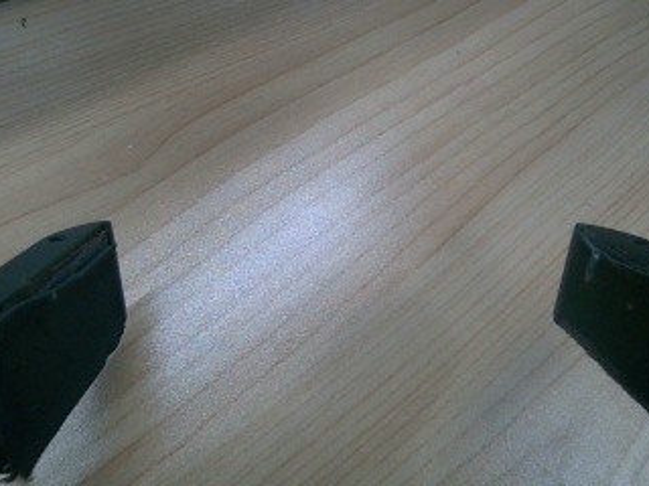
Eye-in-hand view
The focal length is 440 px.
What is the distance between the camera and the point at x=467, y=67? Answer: 6.5 inches.
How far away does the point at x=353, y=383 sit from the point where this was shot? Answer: About 4.3 inches.
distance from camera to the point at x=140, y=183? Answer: 4.8 inches from the camera.
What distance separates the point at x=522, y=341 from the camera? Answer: Roughly 4.8 inches from the viewpoint.
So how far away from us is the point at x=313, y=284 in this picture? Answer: I'd estimate 4.6 inches.
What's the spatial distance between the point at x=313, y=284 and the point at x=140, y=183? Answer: My estimate is 2.2 inches.
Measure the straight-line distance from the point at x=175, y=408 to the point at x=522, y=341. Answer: I'd say 3.6 inches.
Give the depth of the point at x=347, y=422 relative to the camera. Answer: The depth is 4.1 inches.
